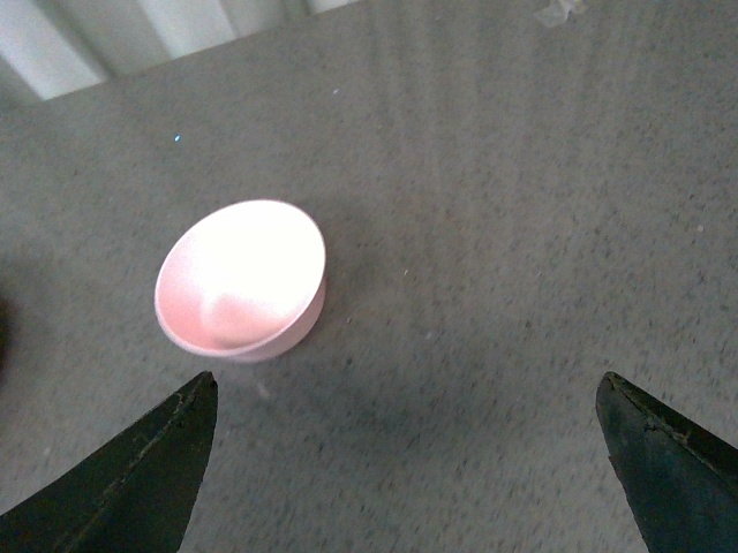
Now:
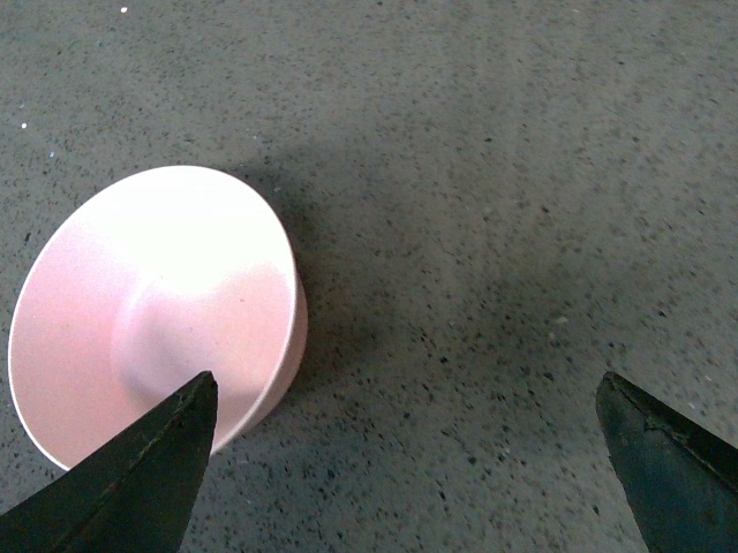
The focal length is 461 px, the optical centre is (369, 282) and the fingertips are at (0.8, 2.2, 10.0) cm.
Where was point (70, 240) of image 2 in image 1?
[187, 247]
